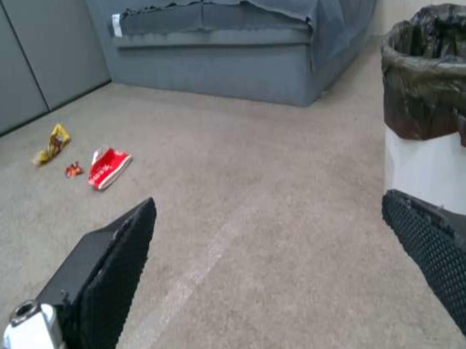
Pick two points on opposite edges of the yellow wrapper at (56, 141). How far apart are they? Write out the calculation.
Physical span ≈ 17.5 cm
Edges: (41, 165), (65, 129)
Span in the image = √((65 − 41)² + (165 − 129)²) = 43 px
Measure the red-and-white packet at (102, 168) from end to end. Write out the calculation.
Physical span ≈ 14.7 cm
Edges: (89, 184), (118, 150)
Span in the image = √((118 − 89)² + (184 − 150)²) = 45 px
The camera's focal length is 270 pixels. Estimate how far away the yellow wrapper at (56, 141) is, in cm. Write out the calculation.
Depth = focal length × physical span / span in the image = 270 × 17.5 / 43 = 109.9 cm
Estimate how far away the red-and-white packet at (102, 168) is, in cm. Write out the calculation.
Depth = focal length × physical span / span in the image = 270 × 14.7 / 45 = 88.2 cm
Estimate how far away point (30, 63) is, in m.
1.39
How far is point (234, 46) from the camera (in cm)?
105.7
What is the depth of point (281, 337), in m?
0.40
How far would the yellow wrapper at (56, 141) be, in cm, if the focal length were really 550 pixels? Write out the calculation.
Depth = focal length × physical span / span in the image = 550 × 17.5 / 43 = 223.8 cm
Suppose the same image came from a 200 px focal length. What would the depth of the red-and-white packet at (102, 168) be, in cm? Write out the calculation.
Depth = focal length × physical span / span in the image = 200 × 14.7 / 45 = 65.3 cm
